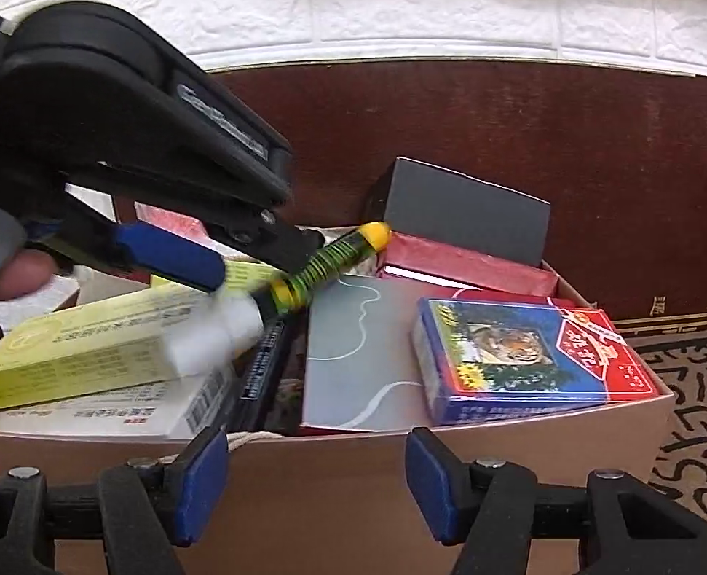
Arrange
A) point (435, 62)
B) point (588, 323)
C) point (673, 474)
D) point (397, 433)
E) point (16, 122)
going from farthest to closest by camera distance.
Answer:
point (435, 62) > point (673, 474) > point (588, 323) > point (397, 433) > point (16, 122)

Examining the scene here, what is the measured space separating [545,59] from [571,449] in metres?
0.32

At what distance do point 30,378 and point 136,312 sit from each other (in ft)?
0.19

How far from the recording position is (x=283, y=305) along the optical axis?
229 millimetres

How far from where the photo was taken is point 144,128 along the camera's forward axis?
0.363 ft

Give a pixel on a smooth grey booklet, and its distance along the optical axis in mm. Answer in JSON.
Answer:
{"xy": [357, 353], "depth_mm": 211}

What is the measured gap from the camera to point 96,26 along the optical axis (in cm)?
9.1

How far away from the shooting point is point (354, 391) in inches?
7.55

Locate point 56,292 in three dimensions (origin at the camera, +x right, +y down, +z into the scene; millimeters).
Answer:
(-275, 2, 452)

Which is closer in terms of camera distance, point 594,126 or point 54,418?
point 54,418

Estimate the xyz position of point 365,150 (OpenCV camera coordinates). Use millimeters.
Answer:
(10, -105, 410)

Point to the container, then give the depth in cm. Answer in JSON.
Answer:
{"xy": [330, 504], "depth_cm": 18.4}

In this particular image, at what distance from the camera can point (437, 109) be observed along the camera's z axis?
0.40 metres

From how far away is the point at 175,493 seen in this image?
87mm

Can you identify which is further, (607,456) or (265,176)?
(607,456)

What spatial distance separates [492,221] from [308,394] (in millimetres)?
177

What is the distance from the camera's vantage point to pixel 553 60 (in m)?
0.39

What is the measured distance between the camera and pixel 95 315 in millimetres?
236

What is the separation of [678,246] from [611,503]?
1.488 feet

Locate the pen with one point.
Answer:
(326, 265)
